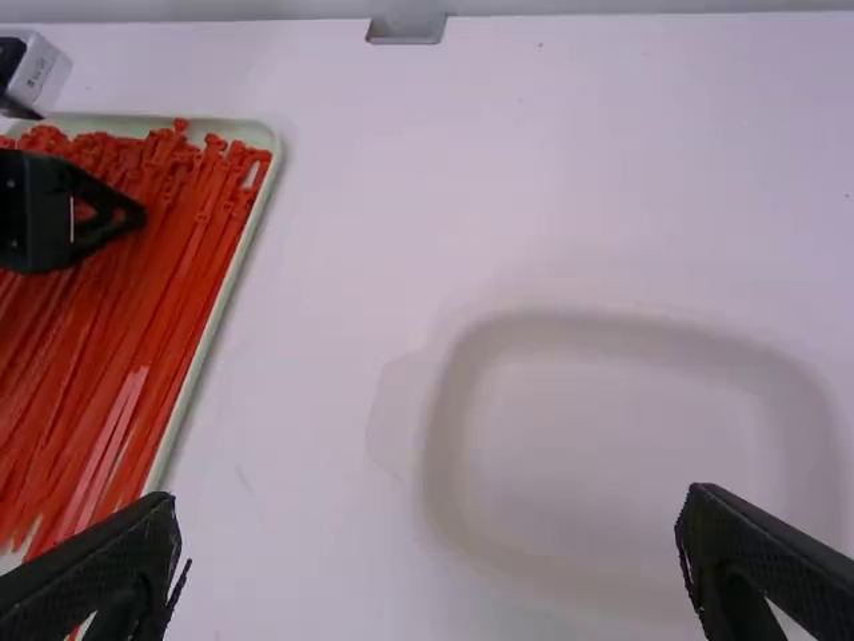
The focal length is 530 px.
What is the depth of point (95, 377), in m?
0.338
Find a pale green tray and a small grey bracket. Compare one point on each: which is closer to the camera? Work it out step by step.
Pale green tray: at (258, 200), depth ≈ 36.8 cm
Small grey bracket: at (406, 28), depth ≈ 43.0 cm
Comparison: 36.8 < 43.0
Closer: pale green tray
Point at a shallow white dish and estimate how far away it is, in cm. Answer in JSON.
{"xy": [627, 442], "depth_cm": 27.2}
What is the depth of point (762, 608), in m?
0.081
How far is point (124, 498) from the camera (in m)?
0.303
